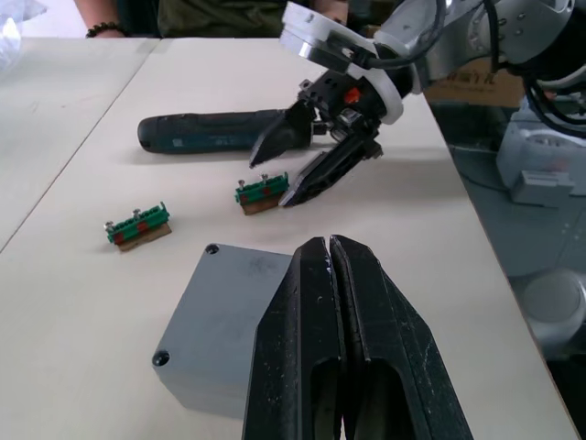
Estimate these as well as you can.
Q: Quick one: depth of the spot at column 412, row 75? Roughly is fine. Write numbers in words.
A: Two hundred eighty-seven millimetres
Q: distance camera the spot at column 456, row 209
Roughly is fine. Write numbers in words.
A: Three hundred fourteen millimetres
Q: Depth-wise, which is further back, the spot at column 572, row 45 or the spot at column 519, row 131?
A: The spot at column 519, row 131
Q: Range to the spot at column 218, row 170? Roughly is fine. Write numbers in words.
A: Three hundred fifty-five millimetres
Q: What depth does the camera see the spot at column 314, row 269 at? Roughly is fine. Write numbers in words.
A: Seventy-five millimetres
